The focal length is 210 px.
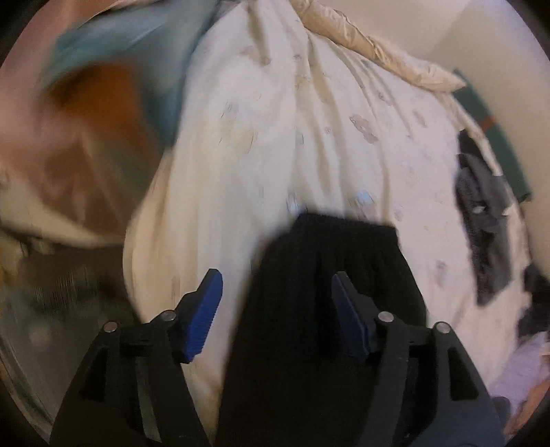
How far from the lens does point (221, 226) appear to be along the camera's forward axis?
0.184 metres

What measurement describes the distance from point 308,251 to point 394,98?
0.559m

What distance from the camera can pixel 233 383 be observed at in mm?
154

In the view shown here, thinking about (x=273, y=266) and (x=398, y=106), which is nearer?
(x=273, y=266)

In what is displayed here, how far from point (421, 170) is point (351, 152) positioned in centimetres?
20.9

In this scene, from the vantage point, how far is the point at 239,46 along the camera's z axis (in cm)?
22.5

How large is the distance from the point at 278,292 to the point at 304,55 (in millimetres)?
497

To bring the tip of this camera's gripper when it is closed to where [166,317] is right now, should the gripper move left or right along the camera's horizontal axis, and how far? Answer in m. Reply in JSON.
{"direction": "left", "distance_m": 0.043}

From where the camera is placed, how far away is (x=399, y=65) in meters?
0.554

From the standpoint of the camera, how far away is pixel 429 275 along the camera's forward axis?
299 millimetres

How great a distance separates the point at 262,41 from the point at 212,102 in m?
0.212

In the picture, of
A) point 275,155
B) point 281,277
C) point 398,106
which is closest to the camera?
point 281,277

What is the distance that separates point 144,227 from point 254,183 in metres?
0.118

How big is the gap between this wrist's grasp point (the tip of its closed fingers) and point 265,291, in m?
0.071

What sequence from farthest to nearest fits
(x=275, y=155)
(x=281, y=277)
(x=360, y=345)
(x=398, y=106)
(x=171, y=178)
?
(x=398, y=106)
(x=275, y=155)
(x=281, y=277)
(x=171, y=178)
(x=360, y=345)

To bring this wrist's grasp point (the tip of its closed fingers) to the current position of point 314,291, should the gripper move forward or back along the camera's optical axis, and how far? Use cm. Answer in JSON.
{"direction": "forward", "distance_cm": 6.1}

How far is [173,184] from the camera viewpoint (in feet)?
0.513

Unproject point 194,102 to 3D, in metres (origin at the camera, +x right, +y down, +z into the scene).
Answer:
(-0.075, -0.109, 0.164)

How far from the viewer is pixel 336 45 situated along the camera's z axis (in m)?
0.526

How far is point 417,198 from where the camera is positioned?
0.344m

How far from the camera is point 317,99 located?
329 millimetres

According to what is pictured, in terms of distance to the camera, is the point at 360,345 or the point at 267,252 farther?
the point at 267,252

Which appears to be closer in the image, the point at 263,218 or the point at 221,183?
the point at 221,183

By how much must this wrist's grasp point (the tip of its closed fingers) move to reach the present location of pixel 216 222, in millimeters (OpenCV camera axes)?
(-52, -33, 50)

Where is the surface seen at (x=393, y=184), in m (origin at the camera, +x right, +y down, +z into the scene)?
(0.206, -0.063, 0.329)

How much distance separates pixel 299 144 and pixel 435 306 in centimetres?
36.7

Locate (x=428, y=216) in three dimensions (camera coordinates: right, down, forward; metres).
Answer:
(0.301, -0.009, 0.340)
